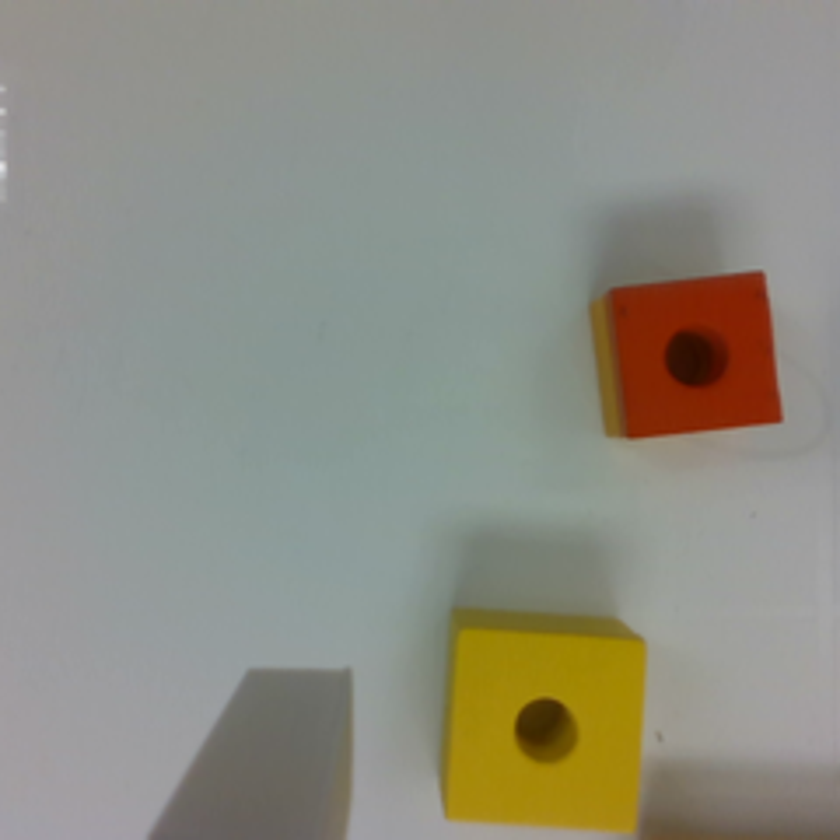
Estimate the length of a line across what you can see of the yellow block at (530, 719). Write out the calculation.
Actual span: about 4.9 cm
Edge pixels: (450, 714), (639, 726)
Apparent span = sqrt((639 - 450)^2 + (726 - 714)^2) = 189 px
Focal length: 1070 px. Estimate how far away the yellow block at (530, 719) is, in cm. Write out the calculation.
Distance = focal length * actual span / apparent span = 1070 * 4.9 / 189 = 27.7 cm
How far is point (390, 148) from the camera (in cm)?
30.7
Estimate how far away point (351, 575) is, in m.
0.307
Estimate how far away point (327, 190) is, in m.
0.307
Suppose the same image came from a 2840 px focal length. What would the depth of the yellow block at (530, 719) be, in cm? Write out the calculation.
Distance = focal length * actual span / apparent span = 2840 * 4.9 / 189 = 73.6 cm
